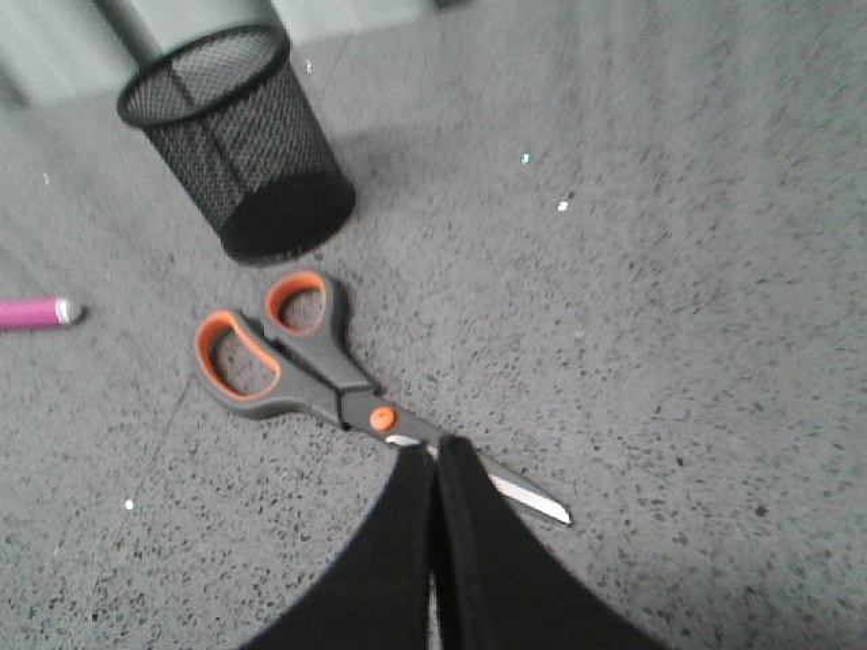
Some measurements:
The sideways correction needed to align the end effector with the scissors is 5 cm to the left.
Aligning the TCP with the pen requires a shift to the left.
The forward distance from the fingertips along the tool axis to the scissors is 15 cm.
